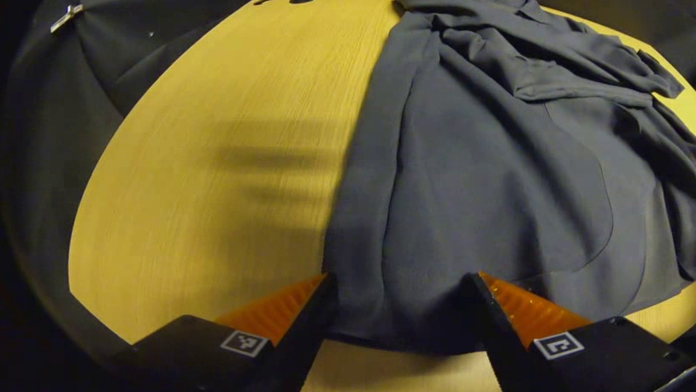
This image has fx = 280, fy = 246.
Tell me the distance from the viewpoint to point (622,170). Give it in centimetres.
14
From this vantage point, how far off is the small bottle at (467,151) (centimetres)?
Not visible.
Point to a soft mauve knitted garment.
Soft mauve knitted garment not found.
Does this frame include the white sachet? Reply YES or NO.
NO.
